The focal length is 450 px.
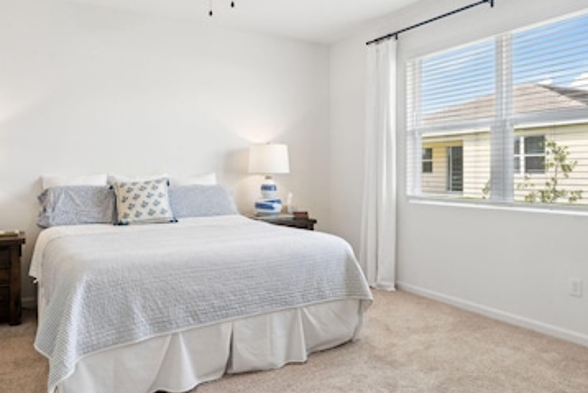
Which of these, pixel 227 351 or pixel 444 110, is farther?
pixel 444 110

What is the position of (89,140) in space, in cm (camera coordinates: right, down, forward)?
(-179, -49, 376)

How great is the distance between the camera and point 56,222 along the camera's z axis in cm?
328

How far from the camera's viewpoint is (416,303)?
3.90 metres

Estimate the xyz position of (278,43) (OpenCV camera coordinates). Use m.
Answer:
(-0.18, -1.65, 4.78)

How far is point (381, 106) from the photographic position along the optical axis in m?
4.30

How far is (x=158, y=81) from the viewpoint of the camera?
13.4 ft

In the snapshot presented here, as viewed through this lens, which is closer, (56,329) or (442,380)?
(56,329)

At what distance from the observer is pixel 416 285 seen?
4.20 metres

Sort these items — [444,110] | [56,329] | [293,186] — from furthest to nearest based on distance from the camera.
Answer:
[293,186]
[444,110]
[56,329]

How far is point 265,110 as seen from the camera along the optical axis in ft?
15.5

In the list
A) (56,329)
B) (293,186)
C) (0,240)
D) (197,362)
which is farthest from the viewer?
(293,186)

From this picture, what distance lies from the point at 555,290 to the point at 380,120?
6.47 feet

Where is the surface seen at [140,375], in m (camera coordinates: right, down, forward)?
(-0.74, 0.84, 2.14)

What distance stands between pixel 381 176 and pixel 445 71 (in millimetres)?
1071

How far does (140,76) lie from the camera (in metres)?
3.98

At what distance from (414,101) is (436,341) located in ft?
7.03

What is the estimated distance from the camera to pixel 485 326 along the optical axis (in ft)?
11.1

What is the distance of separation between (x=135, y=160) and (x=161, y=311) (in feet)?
7.12

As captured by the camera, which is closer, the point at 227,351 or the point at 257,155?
the point at 227,351

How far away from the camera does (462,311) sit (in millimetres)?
3727

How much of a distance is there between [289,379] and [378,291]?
1955mm

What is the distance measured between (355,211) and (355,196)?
6.1 inches
